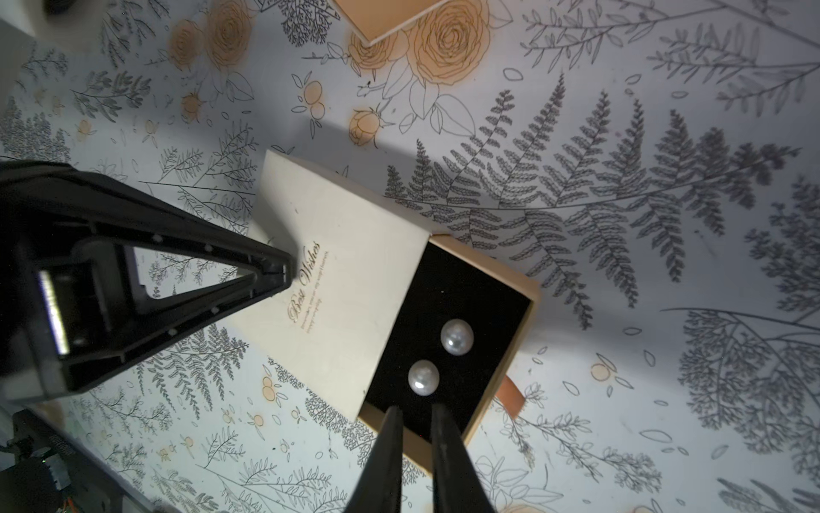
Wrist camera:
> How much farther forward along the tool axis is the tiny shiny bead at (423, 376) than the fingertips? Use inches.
1.0 in
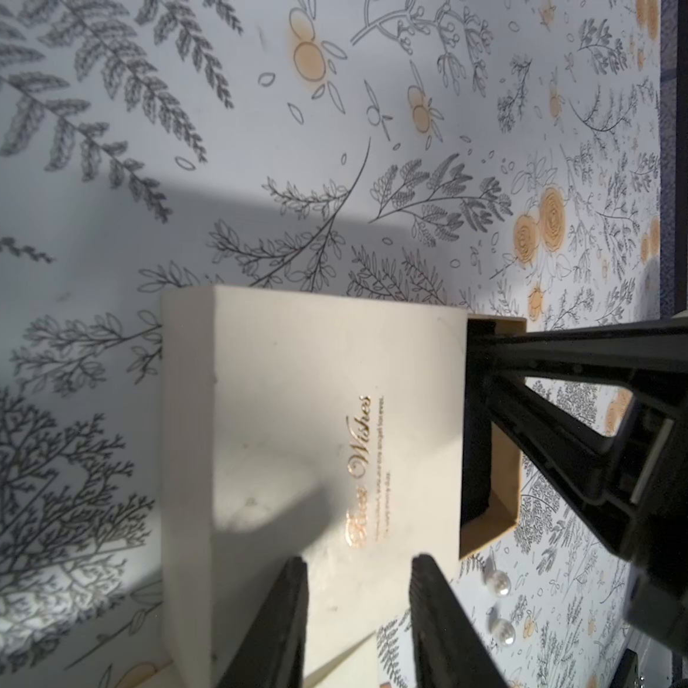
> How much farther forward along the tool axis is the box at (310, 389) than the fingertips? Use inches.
0.7 in
